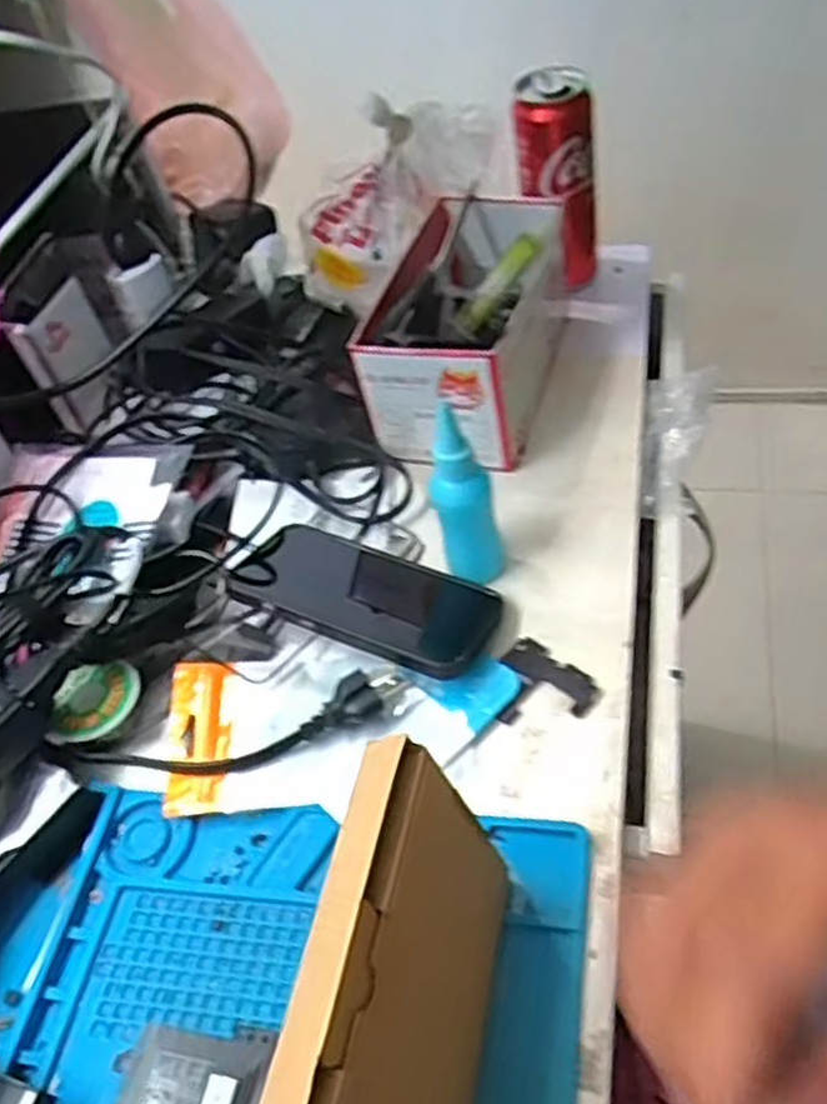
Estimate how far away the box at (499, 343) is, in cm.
61.0
